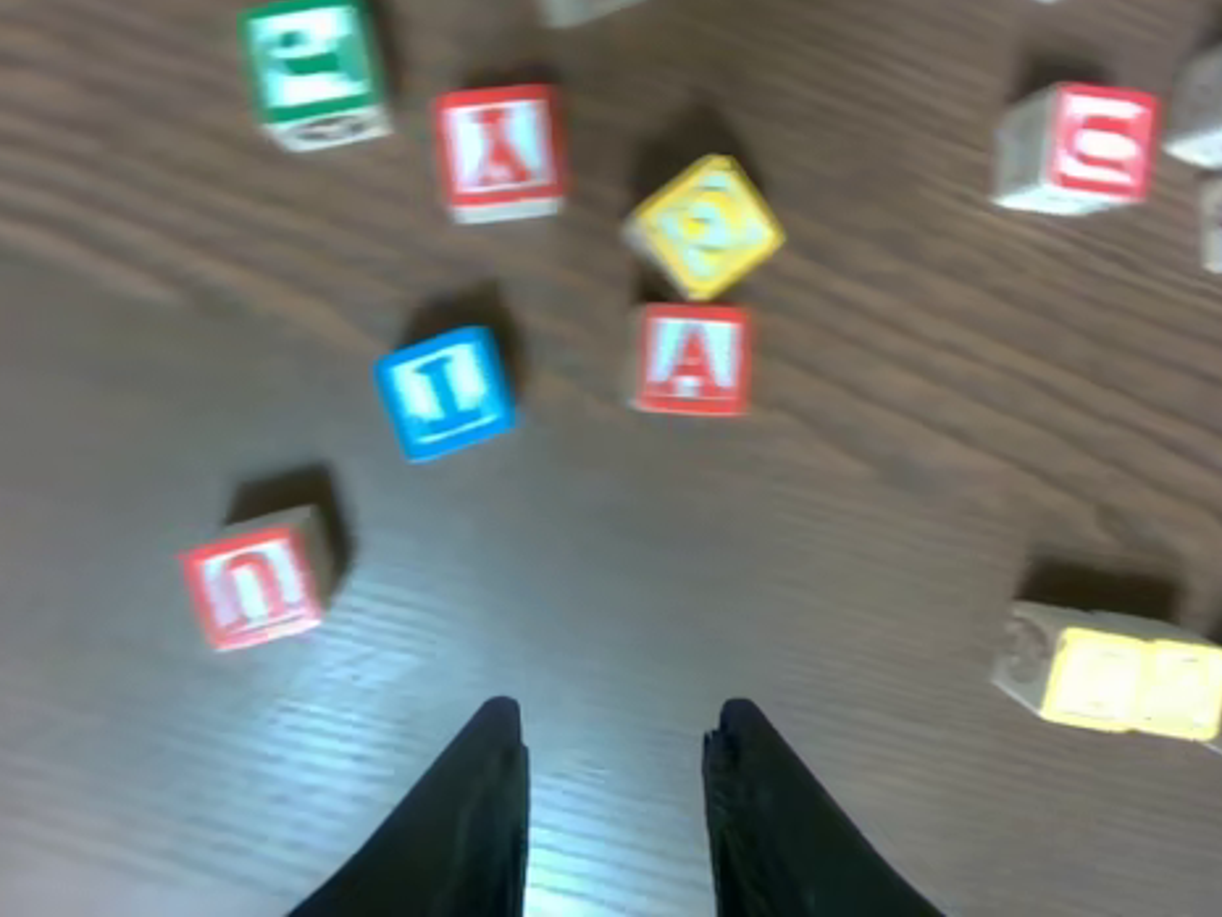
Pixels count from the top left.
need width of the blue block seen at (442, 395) 1.3 in
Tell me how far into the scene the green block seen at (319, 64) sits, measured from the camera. 8.7 in
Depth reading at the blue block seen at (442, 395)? 9.2 in
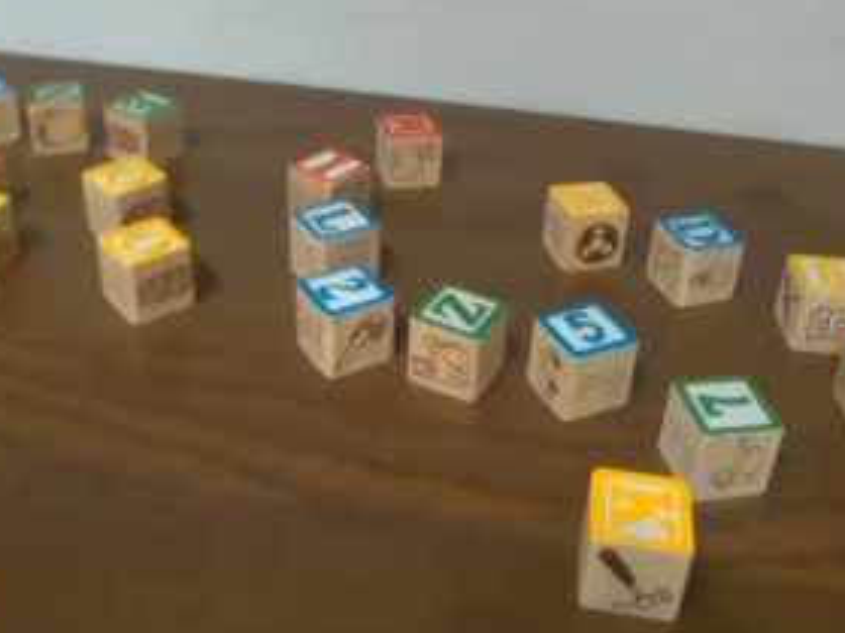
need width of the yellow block 1.2 in
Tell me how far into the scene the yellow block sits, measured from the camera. 11.2 in
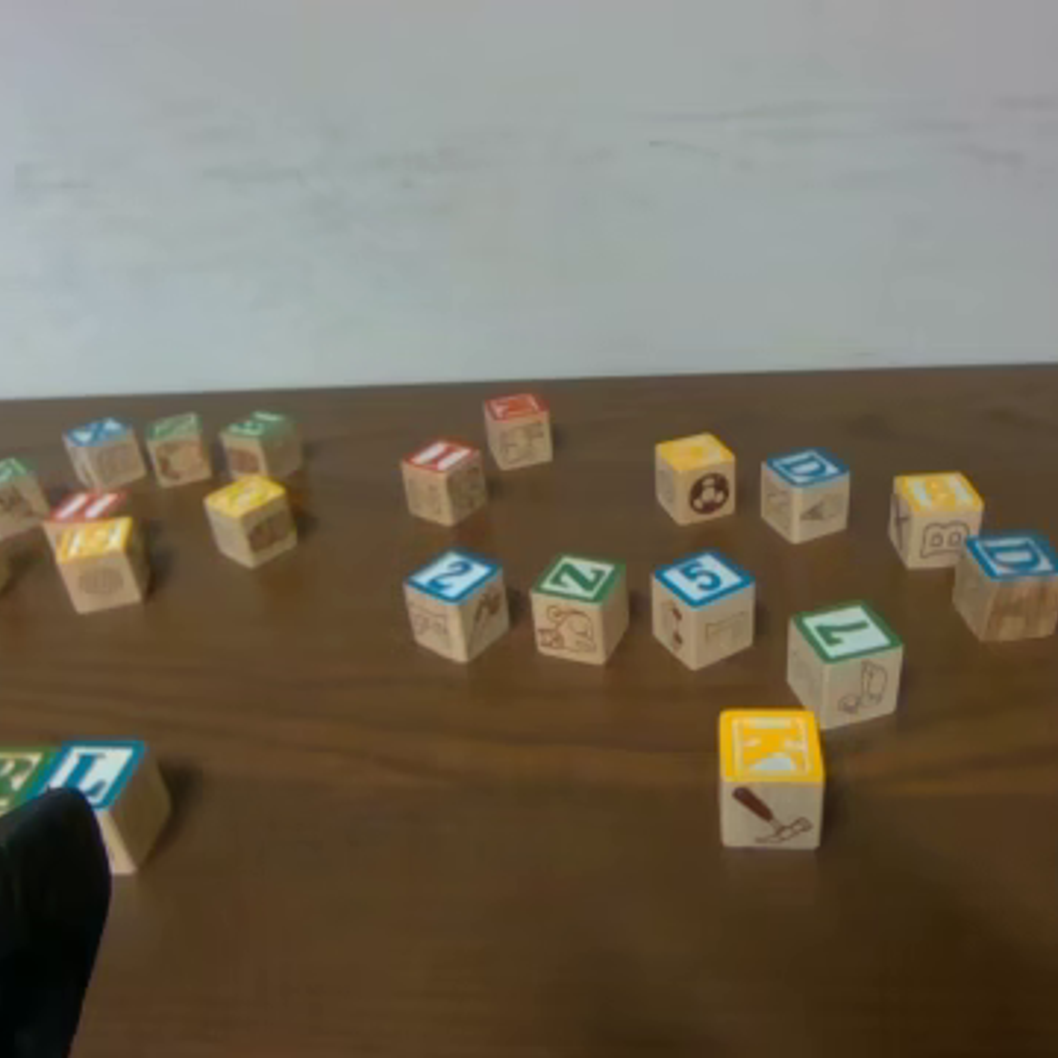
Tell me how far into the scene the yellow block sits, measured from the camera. 11.1 in
